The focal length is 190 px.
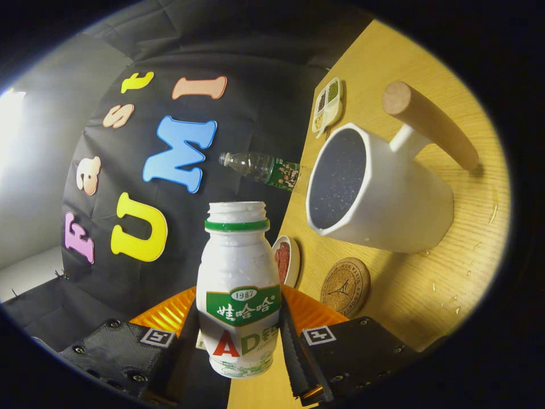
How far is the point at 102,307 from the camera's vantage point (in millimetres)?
569

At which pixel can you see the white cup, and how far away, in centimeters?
[373, 193], 8.6 centimeters

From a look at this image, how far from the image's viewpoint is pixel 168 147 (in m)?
0.691

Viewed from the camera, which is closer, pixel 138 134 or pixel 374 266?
pixel 374 266

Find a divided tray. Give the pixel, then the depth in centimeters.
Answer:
[327,105], 48.5 centimeters

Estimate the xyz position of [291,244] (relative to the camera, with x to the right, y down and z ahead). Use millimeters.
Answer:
(42, 96, 383)

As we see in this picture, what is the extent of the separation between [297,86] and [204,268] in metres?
0.972

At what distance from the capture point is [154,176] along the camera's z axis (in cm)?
68.7

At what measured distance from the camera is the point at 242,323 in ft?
0.286

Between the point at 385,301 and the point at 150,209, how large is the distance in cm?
85.6

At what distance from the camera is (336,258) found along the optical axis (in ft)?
0.944

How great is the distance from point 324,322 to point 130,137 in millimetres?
1023

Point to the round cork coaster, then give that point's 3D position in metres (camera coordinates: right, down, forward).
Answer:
(345,286), at (0.101, 0.120, 0.211)

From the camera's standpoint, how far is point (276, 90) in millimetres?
728

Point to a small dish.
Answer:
[286,261]

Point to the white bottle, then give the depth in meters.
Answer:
[238,284], 0.092 meters

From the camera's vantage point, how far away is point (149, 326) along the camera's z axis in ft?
0.199

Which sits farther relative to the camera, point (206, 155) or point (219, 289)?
point (206, 155)

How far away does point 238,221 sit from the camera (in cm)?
10.2

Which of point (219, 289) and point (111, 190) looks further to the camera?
point (111, 190)

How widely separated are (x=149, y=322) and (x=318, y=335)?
0.292 feet

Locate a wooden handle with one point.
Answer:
(432, 125)

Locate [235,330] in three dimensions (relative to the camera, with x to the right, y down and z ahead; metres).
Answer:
(-0.018, 0.087, 0.085)
